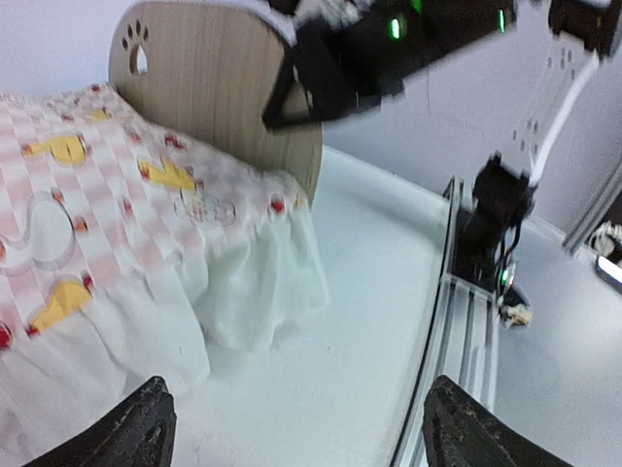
Operator: Is the surface at (x=177, y=180) located more distant from the camera compared to the paw-print cutout at pixel (x=136, y=44)?
[a] Yes [b] No
Robot: [b]
Operator: How much farther from the camera is the surface at (x=472, y=106) than the surface at (x=478, y=343)?
[a] 354mm [b] 181mm [c] 48mm [d] 93mm
Robot: [b]
Operator: Camera distance of the surface at (x=256, y=59)?
[a] 124mm [b] 239mm
Robot: [b]
Operator: Give me the depth of the surface at (x=359, y=331).
[a] 1009mm [b] 353mm [c] 597mm [d] 209mm
Robot: [b]
Operator: What's the depth of the surface at (x=538, y=425) in this frame?
[a] 628mm [b] 173mm [c] 266mm [d] 409mm
Robot: [c]
Operator: Tell me the distance from the viewpoint to the surface at (x=345, y=343).
[a] 615mm [b] 336mm
Robot: [b]
Operator: The surface at (x=345, y=343) to the paw-print cutout at pixel (x=136, y=44), how far?
[a] 388mm [b] 268mm
Robot: [a]
